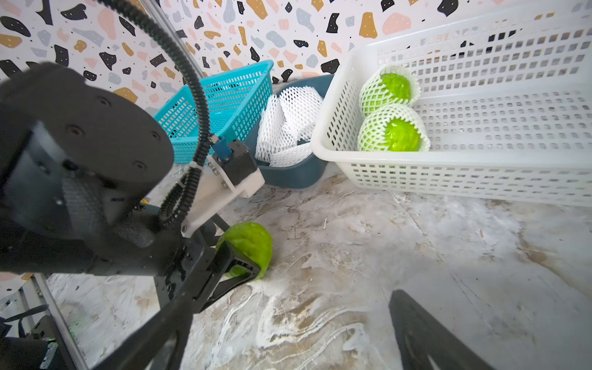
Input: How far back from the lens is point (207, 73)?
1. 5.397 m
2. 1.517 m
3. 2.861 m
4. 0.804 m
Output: 4.
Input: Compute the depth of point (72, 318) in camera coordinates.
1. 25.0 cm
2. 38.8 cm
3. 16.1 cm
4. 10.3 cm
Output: 2.
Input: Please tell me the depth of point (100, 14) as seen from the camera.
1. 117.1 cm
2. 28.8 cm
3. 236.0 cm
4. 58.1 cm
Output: 4.
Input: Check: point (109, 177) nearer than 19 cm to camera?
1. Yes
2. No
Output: 1.
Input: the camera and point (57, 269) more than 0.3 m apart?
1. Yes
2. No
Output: 2.
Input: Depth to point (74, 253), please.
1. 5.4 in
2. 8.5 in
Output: 1.
